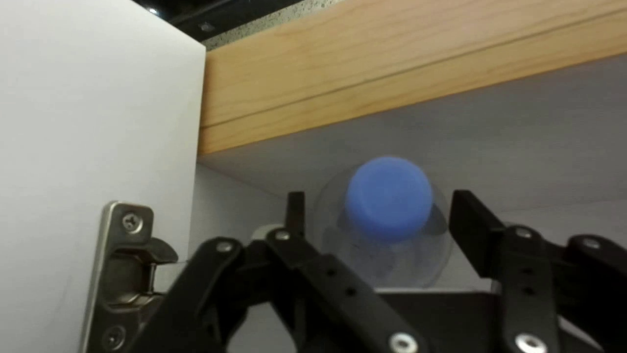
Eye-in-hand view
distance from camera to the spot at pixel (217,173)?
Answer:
Somewhere near 0.222 metres.
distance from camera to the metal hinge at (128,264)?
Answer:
Somewhere near 0.156 metres.
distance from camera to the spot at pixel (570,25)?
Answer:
Somewhere near 0.133 metres.
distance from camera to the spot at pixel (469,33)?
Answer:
Somewhere near 0.149 metres.
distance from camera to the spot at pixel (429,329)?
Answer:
Somewhere near 0.083 metres.
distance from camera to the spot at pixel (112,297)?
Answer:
Somewhere near 0.144 metres.
